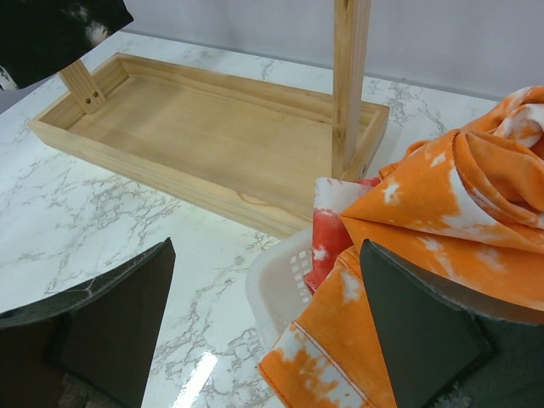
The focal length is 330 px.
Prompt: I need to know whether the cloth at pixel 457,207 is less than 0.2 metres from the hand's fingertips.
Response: Yes

